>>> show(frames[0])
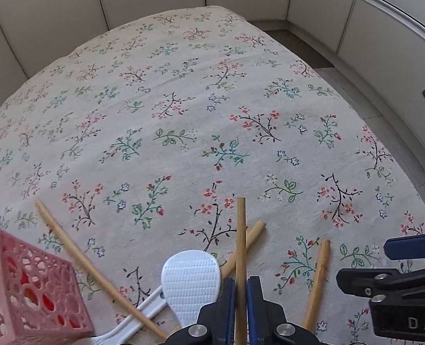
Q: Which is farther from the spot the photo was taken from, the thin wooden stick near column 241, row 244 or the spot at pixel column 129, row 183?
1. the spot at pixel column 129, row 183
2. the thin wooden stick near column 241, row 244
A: 1
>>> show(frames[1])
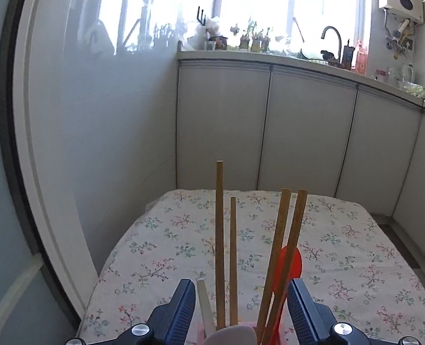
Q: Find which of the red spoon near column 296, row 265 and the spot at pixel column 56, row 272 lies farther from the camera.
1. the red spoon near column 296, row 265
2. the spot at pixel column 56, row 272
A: 2
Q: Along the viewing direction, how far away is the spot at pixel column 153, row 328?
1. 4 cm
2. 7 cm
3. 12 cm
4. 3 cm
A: 2
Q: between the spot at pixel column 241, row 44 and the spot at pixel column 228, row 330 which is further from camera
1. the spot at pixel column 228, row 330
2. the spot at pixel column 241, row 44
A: 2
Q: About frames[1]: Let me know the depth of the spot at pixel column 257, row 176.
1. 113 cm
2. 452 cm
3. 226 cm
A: 1
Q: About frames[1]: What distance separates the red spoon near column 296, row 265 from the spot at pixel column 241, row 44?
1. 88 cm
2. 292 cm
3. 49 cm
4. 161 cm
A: 4
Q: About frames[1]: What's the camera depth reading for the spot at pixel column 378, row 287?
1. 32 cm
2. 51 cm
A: 1
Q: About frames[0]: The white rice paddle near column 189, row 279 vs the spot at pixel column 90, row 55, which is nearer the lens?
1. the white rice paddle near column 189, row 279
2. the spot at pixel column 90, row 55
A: 1
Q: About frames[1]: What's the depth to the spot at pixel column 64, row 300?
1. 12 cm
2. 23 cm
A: 2
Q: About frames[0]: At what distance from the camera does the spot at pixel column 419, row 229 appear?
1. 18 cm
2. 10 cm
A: 1
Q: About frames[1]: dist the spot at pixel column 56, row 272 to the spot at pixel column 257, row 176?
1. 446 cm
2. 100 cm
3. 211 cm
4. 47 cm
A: 2
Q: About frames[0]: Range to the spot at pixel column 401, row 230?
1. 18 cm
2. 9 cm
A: 1
